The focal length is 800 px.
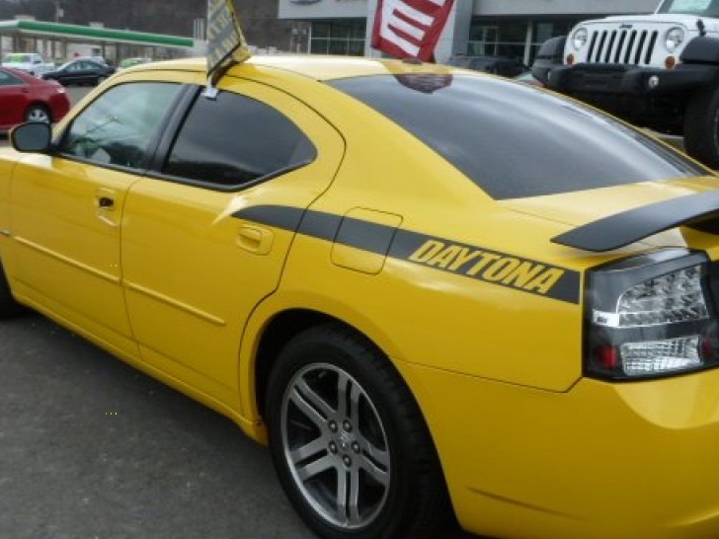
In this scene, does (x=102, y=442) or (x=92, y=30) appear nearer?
(x=102, y=442)

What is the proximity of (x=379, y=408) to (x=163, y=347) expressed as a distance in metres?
1.22

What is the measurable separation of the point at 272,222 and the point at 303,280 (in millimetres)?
288

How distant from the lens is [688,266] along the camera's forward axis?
76.8 inches

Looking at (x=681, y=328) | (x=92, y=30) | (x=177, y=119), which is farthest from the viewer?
(x=92, y=30)

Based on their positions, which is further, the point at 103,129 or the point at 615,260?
the point at 103,129

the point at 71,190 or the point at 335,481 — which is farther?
the point at 71,190

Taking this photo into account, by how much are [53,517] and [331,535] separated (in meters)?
0.98

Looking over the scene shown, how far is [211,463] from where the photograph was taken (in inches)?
127

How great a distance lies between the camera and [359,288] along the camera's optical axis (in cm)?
234

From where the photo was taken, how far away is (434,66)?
142 inches

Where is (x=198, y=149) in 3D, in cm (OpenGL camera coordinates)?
(-62, 46, -319)

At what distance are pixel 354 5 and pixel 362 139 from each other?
145 feet

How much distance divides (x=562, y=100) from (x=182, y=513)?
2.25 meters

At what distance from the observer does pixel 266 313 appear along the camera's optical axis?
8.75 feet

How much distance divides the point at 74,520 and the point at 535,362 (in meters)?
1.75

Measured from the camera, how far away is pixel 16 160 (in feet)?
14.1

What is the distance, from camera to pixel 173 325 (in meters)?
3.13

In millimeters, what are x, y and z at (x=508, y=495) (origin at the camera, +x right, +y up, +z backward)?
(395, -600, -2097)

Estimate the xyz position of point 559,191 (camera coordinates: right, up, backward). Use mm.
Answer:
(621, 244, -2468)

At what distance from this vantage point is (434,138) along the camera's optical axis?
2610 millimetres

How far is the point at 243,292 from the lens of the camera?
275cm

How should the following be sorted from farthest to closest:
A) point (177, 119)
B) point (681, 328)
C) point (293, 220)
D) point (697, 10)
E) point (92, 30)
point (92, 30), point (697, 10), point (177, 119), point (293, 220), point (681, 328)
